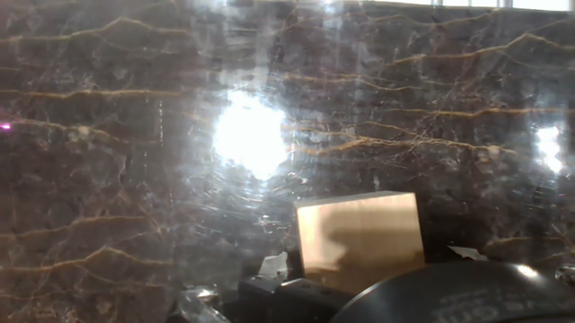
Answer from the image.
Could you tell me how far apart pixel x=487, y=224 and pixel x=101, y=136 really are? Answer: roughly 24.7 centimetres
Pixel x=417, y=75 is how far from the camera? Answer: roughly 25.9 centimetres
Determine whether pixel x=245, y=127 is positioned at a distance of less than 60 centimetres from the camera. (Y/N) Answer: Y
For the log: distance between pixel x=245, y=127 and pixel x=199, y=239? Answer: roughly 7.6 centimetres
